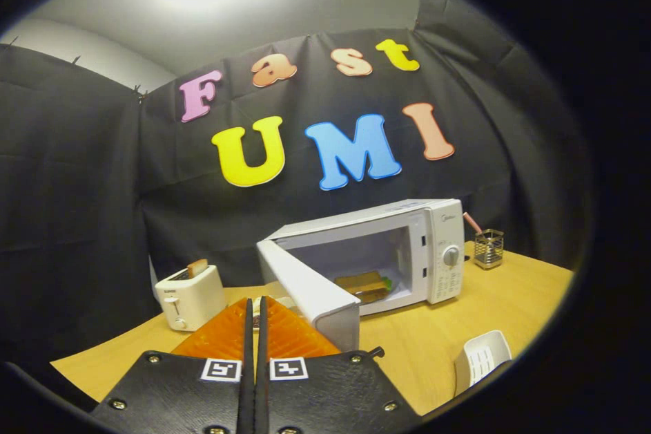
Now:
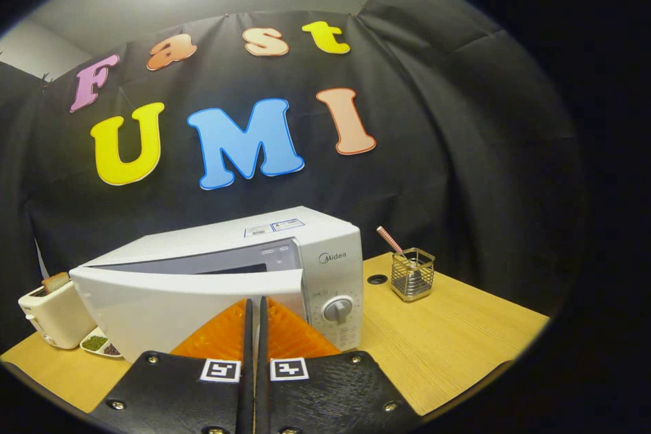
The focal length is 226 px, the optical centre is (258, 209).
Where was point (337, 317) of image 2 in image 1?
[451, 262]
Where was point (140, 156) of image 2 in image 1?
[266, 162]
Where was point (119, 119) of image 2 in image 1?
[240, 130]
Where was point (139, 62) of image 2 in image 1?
[243, 79]
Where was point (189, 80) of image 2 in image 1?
[297, 97]
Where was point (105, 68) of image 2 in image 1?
[210, 83]
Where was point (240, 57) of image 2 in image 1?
[334, 76]
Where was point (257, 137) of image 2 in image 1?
[363, 147]
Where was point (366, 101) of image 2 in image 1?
[442, 113]
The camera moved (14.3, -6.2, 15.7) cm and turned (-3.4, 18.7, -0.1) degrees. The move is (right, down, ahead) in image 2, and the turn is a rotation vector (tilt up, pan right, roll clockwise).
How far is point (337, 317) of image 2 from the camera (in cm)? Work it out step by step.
Match in image 1: (451, 262)
Lens distortion: too large to triangulate
Estimated depth ≈ 24.5 cm
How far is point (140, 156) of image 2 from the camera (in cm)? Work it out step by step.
Match in image 1: (266, 162)
Lens distortion: too large to triangulate
Estimated depth ≈ 66.4 cm
